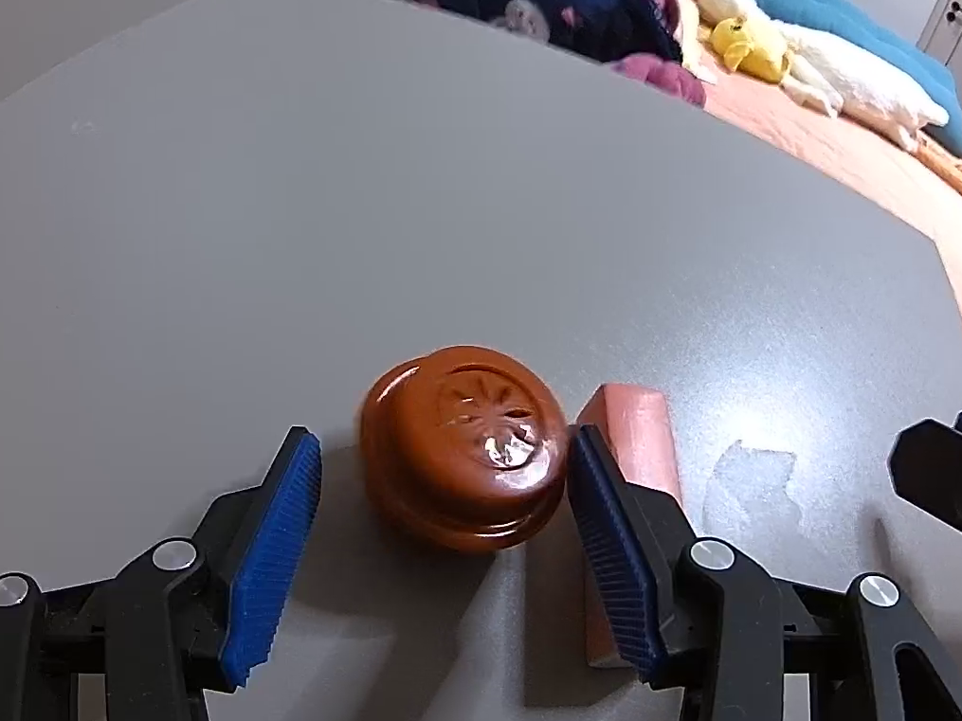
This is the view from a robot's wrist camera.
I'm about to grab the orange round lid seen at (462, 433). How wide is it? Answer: 4.0cm
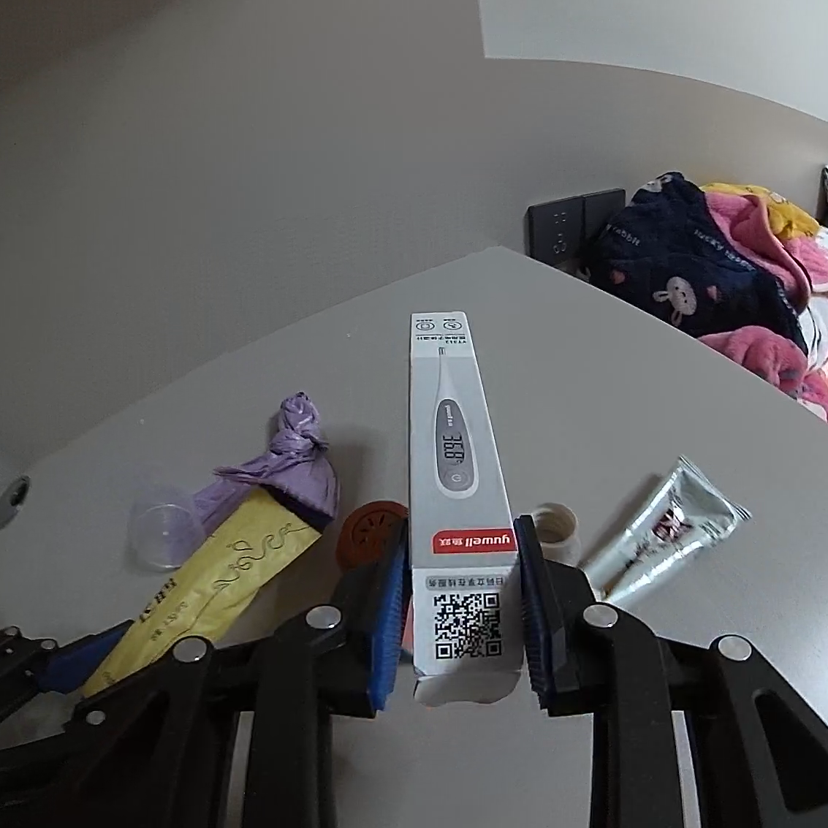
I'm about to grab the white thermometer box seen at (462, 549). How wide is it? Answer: 2.6cm
